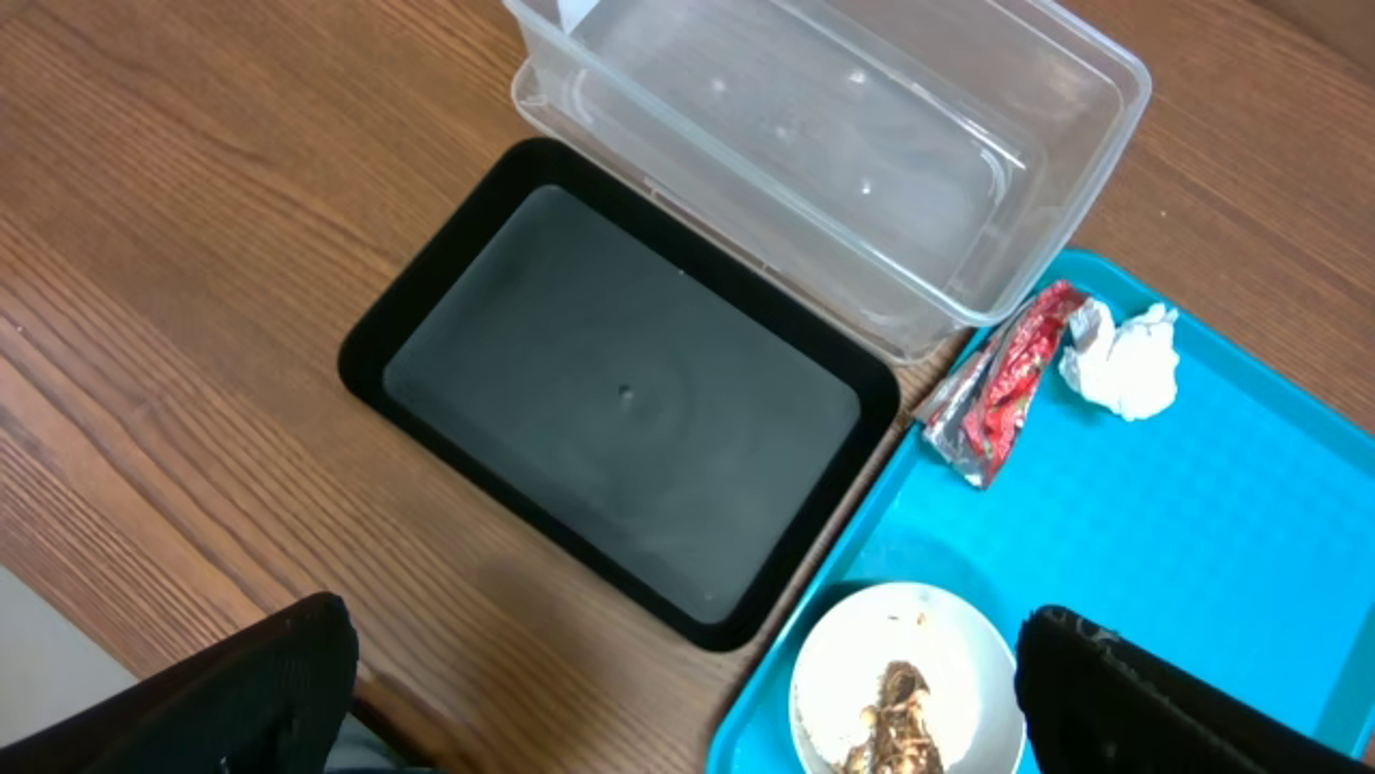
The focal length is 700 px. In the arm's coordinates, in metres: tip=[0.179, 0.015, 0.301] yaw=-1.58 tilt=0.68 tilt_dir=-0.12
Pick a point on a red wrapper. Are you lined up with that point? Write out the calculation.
Red wrapper: pixel (972, 411)
Spot straight below the gripper: (636, 565)
Error right in the image ≈ 0.190 m
Error up in the image ≈ 0.089 m
Image right, in the arm's axes = (cos(yaw), sin(yaw)) = (cos(-1.58), sin(-1.58)) = (-0.009, -1.000)
Image up, in the arm's axes = (-sin(yaw), cos(yaw)) = (1.000, -0.009)
Move = error right * image right + error up * image up = 0.190 * (-0.009, -1.000) + 0.089 * (1.000, -0.009) = (0.087, -0.191) m
Target = tip + move = (0.179, 0.015) + (0.087, -0.191) = (0.266, -0.176) m
Length of the move = sqrt(0.087^2 + (-0.191)^2) = 0.210 m
Lined up (within 0.02 m)? 0.210 >= 0.02, so no
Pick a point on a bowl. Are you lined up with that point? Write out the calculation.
Bowl: pixel (899, 622)
Spot straight below the gripper: (636, 565)
Error right in the image ≈ 0.145 m
Error up in the image ≈ -0.029 m
Image right, in the arm's axes = (cos(yaw), sin(yaw)) = (cos(-1.58), sin(-1.58)) = (-0.009, -1.000)
Image up, in the arm's axes = (-sin(yaw), cos(yaw)) = (1.000, -0.009)
Move = error right * image right + error up * image up = 0.145 * (-0.009, -1.000) + (-0.029) * (1.000, -0.009) = (-0.030, -0.145) m
Target = tip + move = (0.179, 0.015) + (-0.030, -0.145) = (0.149, -0.130) m
Length of the move = sqrt((-0.030)^2 + (-0.145)^2) = 0.148 m
Lined up (within 0.02 m)? 0.148 >= 0.02, so no
